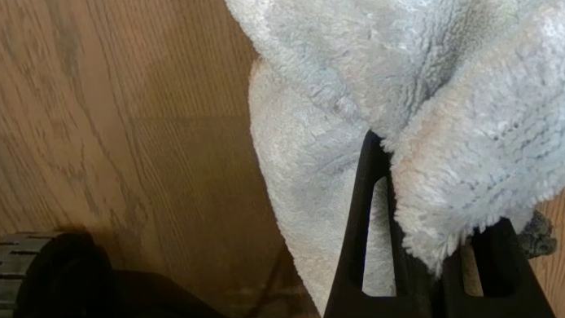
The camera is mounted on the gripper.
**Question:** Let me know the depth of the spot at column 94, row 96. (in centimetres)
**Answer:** 50.3

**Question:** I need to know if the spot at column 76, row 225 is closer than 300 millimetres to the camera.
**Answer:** No

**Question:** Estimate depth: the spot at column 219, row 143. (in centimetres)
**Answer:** 50.0

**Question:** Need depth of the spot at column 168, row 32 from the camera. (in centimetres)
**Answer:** 46.5

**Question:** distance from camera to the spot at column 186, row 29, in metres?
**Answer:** 0.461

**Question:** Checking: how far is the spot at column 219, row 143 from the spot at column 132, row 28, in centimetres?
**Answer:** 12.2

